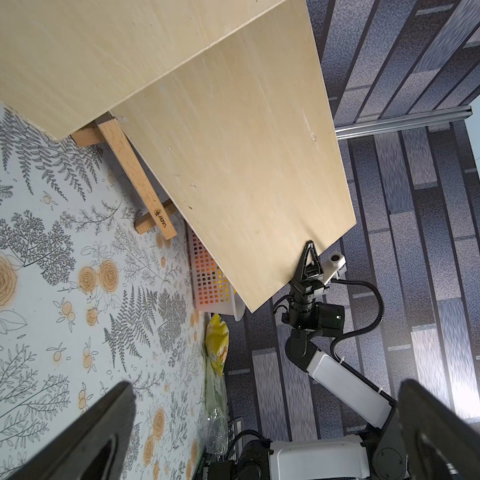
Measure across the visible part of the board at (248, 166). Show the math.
Physical size ≈ 30.2 cm
Edge pixels: (180, 211), (330, 114)
Size in the image = √((330 - 180)² + (211 - 114)²) = 179 px
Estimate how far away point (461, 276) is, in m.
0.869
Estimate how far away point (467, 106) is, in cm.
89.8
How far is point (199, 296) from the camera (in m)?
0.669
